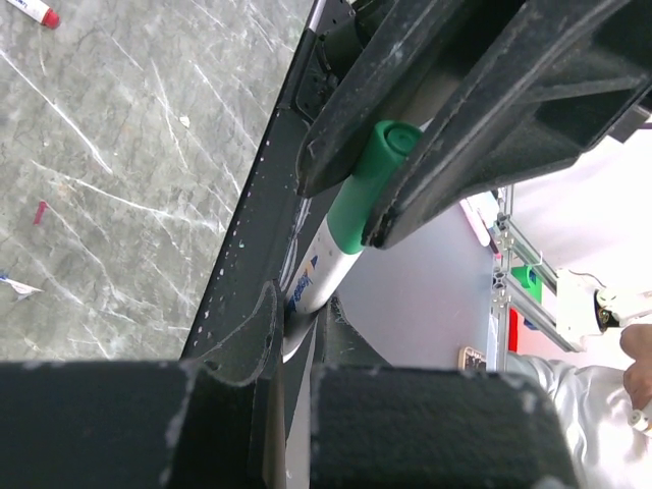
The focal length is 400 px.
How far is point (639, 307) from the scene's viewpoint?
32.65 inches

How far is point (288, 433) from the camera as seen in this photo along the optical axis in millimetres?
351

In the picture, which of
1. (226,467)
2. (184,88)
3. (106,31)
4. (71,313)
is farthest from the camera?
(184,88)

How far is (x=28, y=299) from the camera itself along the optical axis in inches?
9.89

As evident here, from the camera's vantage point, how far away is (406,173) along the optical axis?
2.46 inches

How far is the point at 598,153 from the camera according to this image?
40.66 inches

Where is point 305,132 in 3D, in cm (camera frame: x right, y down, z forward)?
(-2.2, -12.6, 43.9)

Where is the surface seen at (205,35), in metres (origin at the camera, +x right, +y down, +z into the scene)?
(-0.112, -0.199, 0.371)

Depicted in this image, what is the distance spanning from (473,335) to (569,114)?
58.9 centimetres

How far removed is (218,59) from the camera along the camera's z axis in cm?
37.7

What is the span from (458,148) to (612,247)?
5.244 feet

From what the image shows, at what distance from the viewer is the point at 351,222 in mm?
89

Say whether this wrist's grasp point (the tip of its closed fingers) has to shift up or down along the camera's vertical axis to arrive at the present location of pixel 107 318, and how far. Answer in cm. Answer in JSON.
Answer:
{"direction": "down", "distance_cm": 3.3}

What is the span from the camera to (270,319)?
10.6 cm

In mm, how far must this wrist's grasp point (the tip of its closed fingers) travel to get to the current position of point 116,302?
200

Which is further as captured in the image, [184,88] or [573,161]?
[184,88]

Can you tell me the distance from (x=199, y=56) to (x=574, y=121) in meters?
0.347

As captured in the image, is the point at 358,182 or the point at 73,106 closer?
the point at 358,182

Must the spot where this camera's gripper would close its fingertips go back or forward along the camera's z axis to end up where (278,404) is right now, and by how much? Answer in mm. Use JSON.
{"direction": "back", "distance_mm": 67}

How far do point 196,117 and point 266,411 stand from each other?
336 millimetres

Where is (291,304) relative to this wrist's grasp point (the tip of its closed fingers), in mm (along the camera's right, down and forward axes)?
(-4, -1, -29)

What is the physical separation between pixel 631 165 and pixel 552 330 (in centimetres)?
54.1

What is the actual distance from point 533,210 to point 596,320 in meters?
0.560

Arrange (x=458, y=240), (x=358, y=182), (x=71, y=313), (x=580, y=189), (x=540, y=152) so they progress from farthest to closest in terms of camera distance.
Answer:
(x=580, y=189) > (x=458, y=240) > (x=71, y=313) > (x=540, y=152) > (x=358, y=182)

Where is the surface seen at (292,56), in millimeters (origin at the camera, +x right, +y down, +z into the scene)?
(-36, -215, 447)

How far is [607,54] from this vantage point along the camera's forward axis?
0.090 meters

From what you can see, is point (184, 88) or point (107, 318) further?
point (184, 88)
